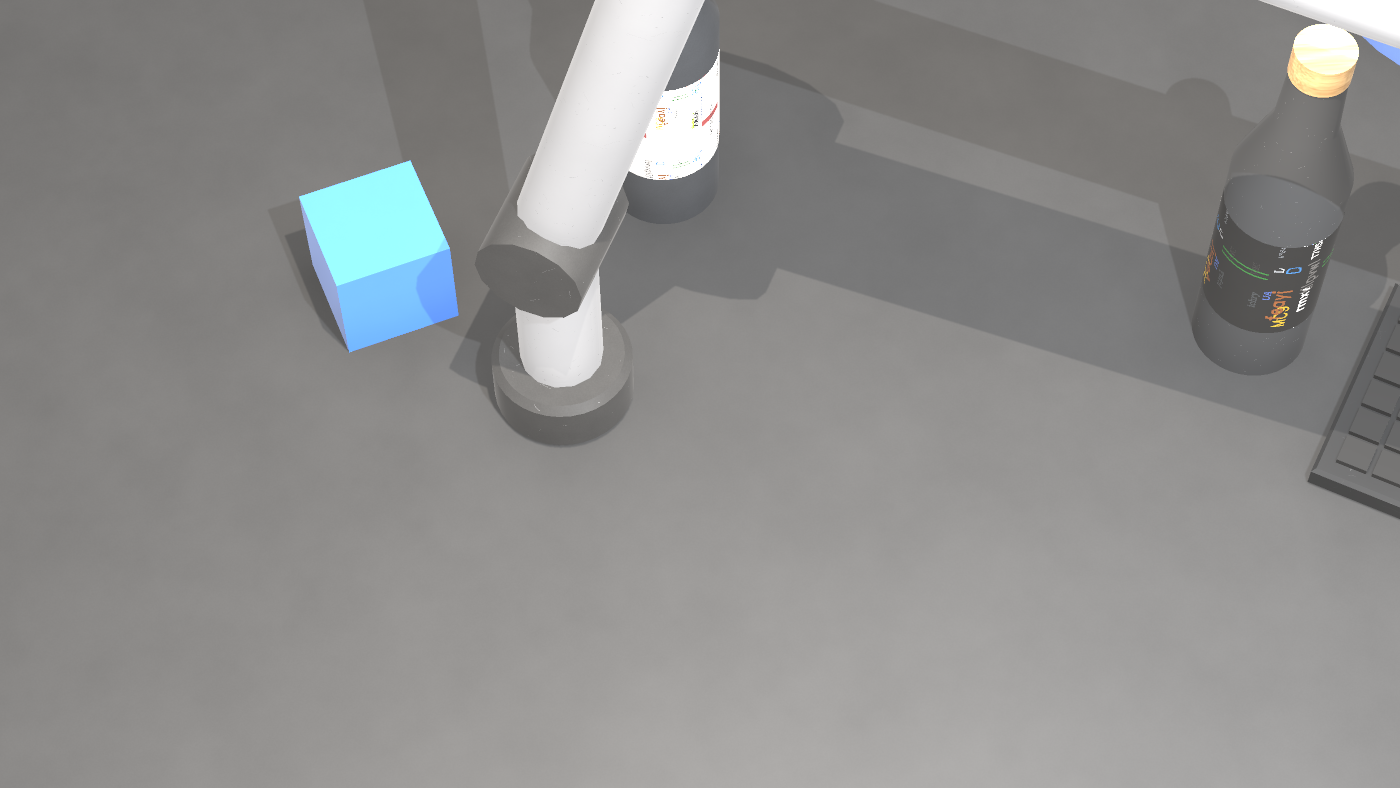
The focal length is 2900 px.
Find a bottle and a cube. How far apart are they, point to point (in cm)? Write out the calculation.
Bottle: at (1280, 214), depth ≈ 140.4 cm
Cube: at (380, 255), depth ≈ 148.9 cm
Offset in the image plane ≈ 44.5 cm
Depth offset = 148.9 − 140.4 = 8.5 cm
Total distance = √(offset in the image plane² + depth offset²) = √(44.5² + 8.5²) = 45.3 cm
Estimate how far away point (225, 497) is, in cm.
148.3
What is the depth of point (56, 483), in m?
1.488
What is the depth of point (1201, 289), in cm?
150.7
